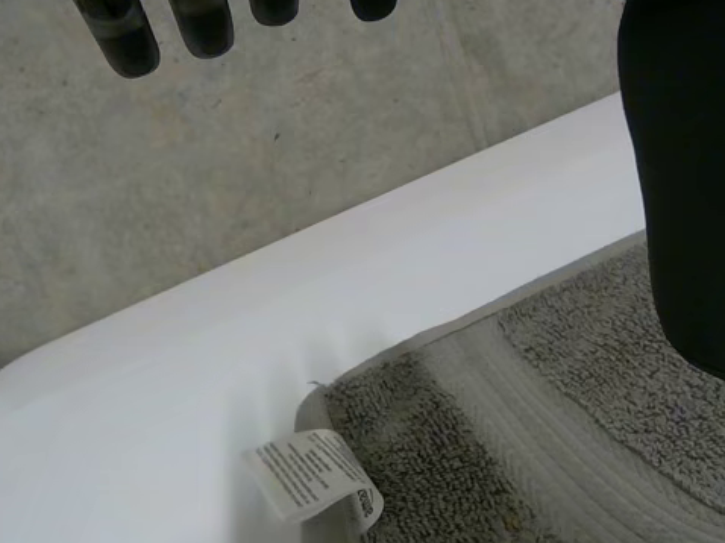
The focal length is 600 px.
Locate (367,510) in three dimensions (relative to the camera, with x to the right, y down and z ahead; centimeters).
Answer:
(0.3, 11.6, 29.7)

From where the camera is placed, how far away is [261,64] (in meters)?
0.589

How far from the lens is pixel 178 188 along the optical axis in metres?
0.611

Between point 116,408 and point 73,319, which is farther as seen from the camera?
point 73,319

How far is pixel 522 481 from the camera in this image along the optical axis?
28.4cm

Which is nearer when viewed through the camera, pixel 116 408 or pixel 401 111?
pixel 116 408

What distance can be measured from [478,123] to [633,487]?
463 mm

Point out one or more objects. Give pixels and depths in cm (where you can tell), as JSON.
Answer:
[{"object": "table", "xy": [196, 387]}, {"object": "small white label", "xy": [307, 473], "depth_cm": 32.1}, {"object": "towel", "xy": [618, 480]}]

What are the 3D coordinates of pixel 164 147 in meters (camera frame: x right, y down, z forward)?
(-0.197, -0.124, 0.597)

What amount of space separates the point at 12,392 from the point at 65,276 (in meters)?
0.137

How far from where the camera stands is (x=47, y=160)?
1.909ft

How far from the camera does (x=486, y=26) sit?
24.27 inches

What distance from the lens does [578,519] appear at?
0.260m

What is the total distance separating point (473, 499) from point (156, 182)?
458 mm

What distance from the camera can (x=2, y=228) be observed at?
59.4 cm

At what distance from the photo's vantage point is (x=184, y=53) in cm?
57.4

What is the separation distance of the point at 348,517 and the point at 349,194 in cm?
40.2

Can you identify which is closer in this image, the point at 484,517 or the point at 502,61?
the point at 484,517
